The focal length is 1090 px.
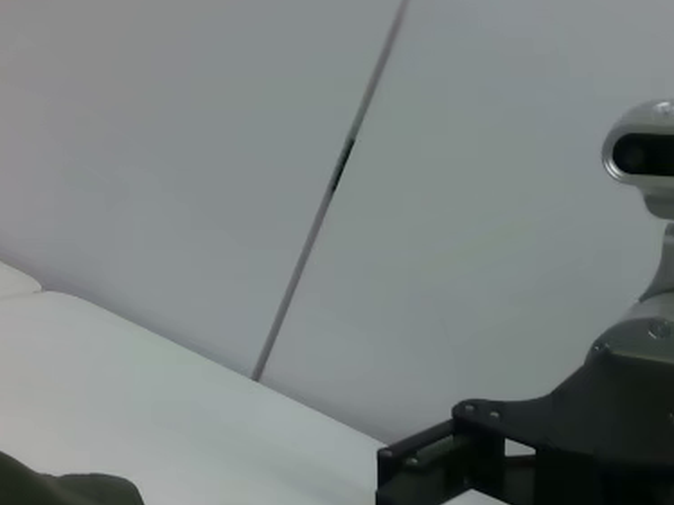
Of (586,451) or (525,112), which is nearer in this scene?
(586,451)

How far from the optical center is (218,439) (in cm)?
68.1

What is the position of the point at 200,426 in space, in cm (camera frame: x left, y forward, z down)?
(8.7, 68.9, 11.1)

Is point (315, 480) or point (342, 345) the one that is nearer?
point (315, 480)

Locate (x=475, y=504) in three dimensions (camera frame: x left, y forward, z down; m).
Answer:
(-0.096, 0.759, 0.175)

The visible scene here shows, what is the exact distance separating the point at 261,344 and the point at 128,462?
256 millimetres

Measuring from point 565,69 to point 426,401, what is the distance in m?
0.26

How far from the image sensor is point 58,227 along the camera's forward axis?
86.8 cm

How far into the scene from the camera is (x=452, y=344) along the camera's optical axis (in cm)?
80.8

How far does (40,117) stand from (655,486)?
622mm

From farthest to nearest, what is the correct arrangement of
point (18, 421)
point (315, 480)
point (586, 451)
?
point (315, 480), point (18, 421), point (586, 451)

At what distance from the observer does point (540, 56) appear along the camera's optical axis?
777 mm

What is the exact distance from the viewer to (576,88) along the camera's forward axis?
773 millimetres

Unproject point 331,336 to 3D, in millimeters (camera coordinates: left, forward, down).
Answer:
(4, 827, 64)

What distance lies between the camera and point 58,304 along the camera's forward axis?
2.684ft

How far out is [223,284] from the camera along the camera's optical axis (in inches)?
33.15

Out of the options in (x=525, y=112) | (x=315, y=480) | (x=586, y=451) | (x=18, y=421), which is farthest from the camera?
(x=525, y=112)

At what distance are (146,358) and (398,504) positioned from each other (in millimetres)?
412

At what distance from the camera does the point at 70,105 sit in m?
0.86

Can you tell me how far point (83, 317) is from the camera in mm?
813

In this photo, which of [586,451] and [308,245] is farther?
[308,245]

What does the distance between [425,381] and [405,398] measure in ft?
0.07

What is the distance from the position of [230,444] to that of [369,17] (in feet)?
1.07
